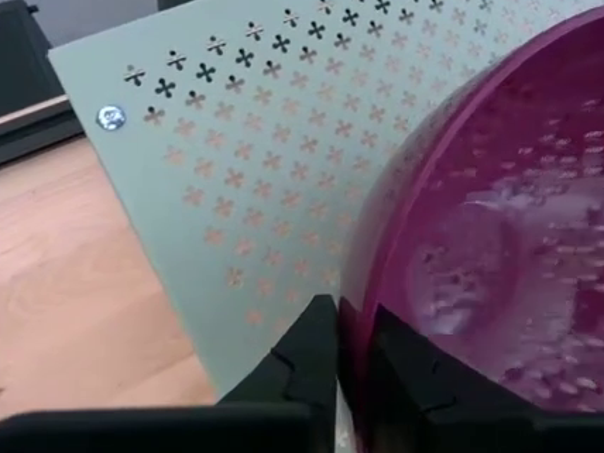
The distance from the camera to the spot at (115, 322) is 28.7 centimeters.
The distance from the camera to the spot at (71, 328) is 28.0 centimeters.
The distance from the camera to the spot at (263, 61) is 16.7 centimeters.
